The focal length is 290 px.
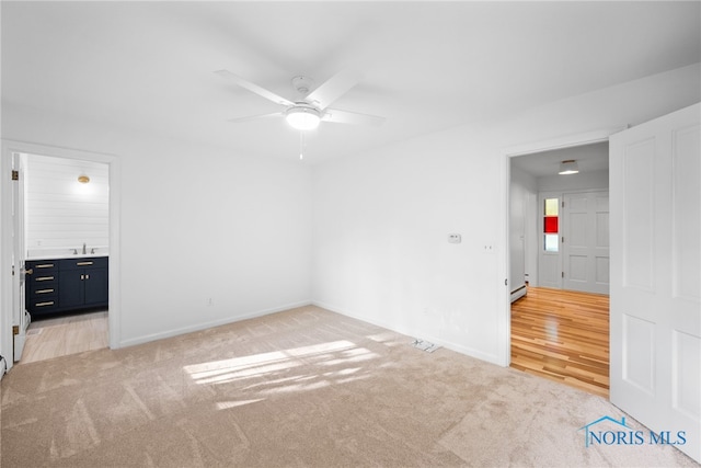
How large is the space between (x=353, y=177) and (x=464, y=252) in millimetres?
2126

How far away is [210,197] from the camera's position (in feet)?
13.7

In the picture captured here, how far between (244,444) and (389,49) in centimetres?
276

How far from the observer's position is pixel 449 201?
138 inches

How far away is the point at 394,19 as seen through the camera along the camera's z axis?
1675 mm

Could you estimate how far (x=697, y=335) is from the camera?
1.81 meters

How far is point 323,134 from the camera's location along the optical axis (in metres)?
3.71

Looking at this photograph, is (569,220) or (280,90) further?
(569,220)

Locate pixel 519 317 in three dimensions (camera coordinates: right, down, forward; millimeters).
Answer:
(2728, 1342, 4754)

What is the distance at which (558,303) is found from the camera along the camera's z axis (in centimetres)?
558

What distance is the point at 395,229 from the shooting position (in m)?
4.09

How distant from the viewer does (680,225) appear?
1.91 meters

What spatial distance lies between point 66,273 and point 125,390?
328 centimetres

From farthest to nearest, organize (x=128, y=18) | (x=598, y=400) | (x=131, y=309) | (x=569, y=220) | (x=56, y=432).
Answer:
(x=569, y=220) > (x=131, y=309) > (x=598, y=400) > (x=56, y=432) > (x=128, y=18)

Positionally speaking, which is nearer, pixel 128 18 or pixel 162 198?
pixel 128 18

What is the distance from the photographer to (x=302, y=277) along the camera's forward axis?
534cm

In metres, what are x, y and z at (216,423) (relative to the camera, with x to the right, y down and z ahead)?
(-0.97, 1.37, 2.13)

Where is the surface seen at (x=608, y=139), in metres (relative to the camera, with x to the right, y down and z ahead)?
(2.14, -0.78, 2.44)

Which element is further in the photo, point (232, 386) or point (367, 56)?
point (232, 386)

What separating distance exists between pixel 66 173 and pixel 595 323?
28.8 ft

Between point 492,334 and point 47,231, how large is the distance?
22.4ft

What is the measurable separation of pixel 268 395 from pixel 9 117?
3.60 m

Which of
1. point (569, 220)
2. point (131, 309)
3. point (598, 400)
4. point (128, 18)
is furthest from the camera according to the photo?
point (569, 220)
